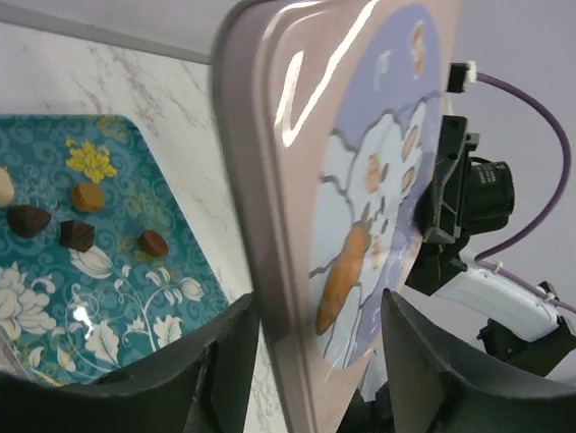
How much do the fingers need to go left or right to get in line with the chocolate at 25,219, in centimetres? Positive means left.

25.9

How much do the fingers need to go left or right to get in line with the teal floral tray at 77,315, in centimetres? Count left as positive.

23.0

Say the depth of the chocolate at 25,219. (in centimetres)

34.7

